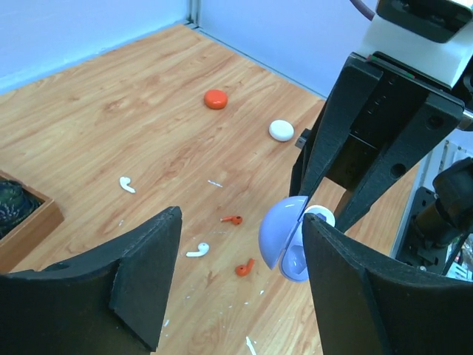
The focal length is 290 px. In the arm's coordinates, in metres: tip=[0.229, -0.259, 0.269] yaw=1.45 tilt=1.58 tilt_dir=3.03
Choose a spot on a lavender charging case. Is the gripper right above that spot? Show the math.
Lavender charging case: pixel (279, 238)
Where the gripper would land: (206, 333)
Error right in the picture ≈ 0.025 m
Error up in the picture ≈ -0.003 m
Picture right, in the arm's axes = (cos(yaw), sin(yaw)) = (cos(1.45), sin(1.45)) = (0.121, 0.993)
Picture up, in the arm's axes = (-sin(yaw), cos(yaw)) = (-0.993, 0.121)
Move = error right · picture right + error up · picture up = 0.025 · (0.121, 0.993) + (-0.003) · (-0.993, 0.121) = (0.006, 0.024) m
Target = tip + move = (0.229, -0.259) + (0.006, 0.024) = (0.235, -0.235) m
Distance to move = √(0.006² + 0.024²) = 0.025 m
Lined up (within 0.02 m)? 0.025 ≥ 0.02, so no
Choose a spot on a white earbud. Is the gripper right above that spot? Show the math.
White earbud: pixel (204, 247)
Where the gripper would land: (206, 333)
Error right in the picture ≈ -0.015 m
Error up in the picture ≈ 0.107 m
Picture right, in the arm's axes = (cos(yaw), sin(yaw)) = (cos(1.45), sin(1.45)) = (0.121, 0.993)
Picture up, in the arm's axes = (-sin(yaw), cos(yaw)) = (-0.993, 0.121)
Move = error right · picture right + error up · picture up = -0.015 · (0.121, 0.993) + 0.107 · (-0.993, 0.121) = (-0.108, -0.002) m
Target = tip + move = (0.229, -0.259) + (-0.108, -0.002) = (0.121, -0.261) m
Distance to move = √((-0.108)² + (-0.002)²) = 0.108 m
Lined up (within 0.02 m)? 0.108 ≥ 0.02, so no
